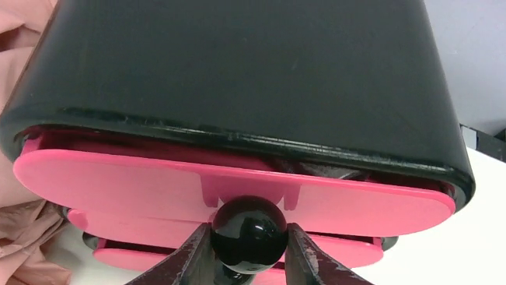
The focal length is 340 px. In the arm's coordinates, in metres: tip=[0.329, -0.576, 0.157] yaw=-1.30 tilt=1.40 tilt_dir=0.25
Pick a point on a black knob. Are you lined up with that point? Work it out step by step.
Black knob: at (249, 226)
Where the gripper would land, going straight down: (250, 229)
Error right in the image ≈ -0.003 m
Error up in the image ≈ -0.008 m
Image right, in the arm's axes = (cos(yaw), sin(yaw)) = (cos(-1.30), sin(-1.30)) = (0.267, -0.964)
Image up, in the arm's axes = (-sin(yaw), cos(yaw)) = (0.964, 0.267)
Move = error right · image right + error up · image up = -0.003 · (0.267, -0.964) + (-0.008) · (0.964, 0.267) = (-0.009, 0.001) m
Target = tip + move = (0.329, -0.576) + (-0.009, 0.001) = (0.320, -0.575) m
Distance to move = √((-0.009)² + 0.001²) = 0.009 m
Lined up (within 0.02 m)? 0.009 < 0.02, so yes
